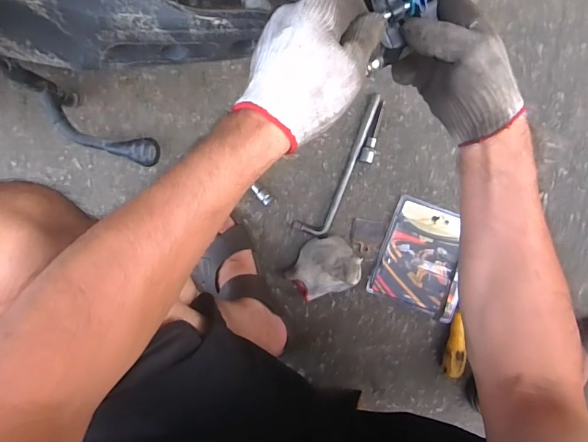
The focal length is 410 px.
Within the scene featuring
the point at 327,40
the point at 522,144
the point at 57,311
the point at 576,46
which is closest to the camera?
the point at 57,311

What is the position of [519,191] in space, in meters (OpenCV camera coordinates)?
(0.190, -0.025, 0.335)

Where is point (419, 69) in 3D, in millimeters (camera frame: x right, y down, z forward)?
(117, -139, 380)

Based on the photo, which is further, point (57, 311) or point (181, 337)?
point (181, 337)

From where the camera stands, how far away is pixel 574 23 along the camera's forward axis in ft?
1.942

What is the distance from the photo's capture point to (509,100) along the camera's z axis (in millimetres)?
323

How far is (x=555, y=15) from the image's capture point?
591 millimetres

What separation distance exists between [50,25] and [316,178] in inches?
15.84

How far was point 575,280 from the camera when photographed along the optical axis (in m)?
0.623

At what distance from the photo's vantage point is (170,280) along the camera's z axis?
0.891ft

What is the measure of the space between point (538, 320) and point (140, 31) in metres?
0.398

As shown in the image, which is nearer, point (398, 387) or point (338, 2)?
point (338, 2)

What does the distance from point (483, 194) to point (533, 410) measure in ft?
0.595

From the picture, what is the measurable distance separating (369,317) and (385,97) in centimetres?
35.3

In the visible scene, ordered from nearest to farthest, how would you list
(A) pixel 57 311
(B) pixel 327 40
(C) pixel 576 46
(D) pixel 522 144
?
(A) pixel 57 311
(B) pixel 327 40
(D) pixel 522 144
(C) pixel 576 46

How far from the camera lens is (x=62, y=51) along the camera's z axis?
38.5cm

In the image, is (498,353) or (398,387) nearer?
(498,353)

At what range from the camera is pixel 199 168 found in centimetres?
26.8

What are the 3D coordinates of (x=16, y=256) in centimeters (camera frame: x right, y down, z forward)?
(-18.1, 2.4, 27.8)

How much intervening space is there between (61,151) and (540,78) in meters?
0.786

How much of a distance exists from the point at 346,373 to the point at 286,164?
36.9 centimetres

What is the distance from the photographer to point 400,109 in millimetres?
633

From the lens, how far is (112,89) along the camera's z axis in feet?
2.302
